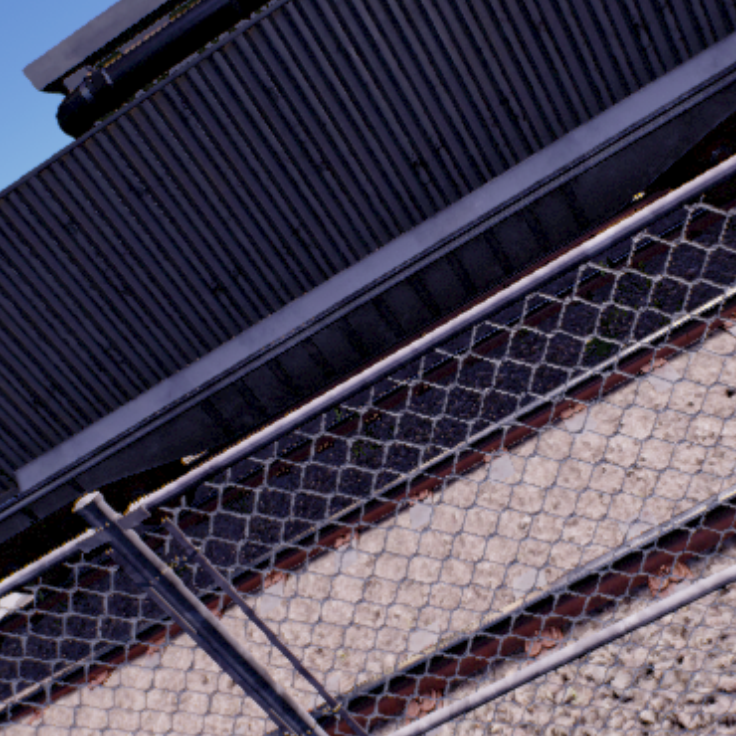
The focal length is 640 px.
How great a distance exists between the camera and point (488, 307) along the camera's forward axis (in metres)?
1.44

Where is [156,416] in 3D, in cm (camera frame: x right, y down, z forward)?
(-227, 55, 756)

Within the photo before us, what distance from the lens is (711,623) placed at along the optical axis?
2657 millimetres

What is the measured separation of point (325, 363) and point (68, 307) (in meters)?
2.75

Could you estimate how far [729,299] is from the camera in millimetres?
4617

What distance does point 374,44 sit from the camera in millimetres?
6208

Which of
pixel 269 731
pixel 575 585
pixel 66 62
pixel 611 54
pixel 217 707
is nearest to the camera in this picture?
pixel 575 585

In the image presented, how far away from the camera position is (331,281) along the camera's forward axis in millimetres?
6997

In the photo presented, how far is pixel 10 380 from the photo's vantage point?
7821mm

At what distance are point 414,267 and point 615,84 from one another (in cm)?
272

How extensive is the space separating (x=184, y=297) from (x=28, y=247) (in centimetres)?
157

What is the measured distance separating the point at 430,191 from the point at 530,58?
5.25 ft

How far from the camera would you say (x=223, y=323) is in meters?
7.37

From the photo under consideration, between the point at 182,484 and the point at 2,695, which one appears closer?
the point at 182,484

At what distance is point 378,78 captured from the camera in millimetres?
6331

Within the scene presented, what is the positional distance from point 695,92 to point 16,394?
792 cm

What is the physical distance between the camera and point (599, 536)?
3.59 meters

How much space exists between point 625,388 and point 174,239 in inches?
190

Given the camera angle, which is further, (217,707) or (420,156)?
(420,156)

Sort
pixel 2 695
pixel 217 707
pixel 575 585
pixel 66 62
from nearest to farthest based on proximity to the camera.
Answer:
pixel 575 585 → pixel 217 707 → pixel 2 695 → pixel 66 62

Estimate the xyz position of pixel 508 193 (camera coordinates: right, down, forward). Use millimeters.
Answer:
(1459, -1771, 6370)

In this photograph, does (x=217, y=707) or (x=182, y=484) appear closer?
(x=182, y=484)

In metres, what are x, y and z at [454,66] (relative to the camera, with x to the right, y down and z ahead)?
(0.88, -2.93, 6.18)
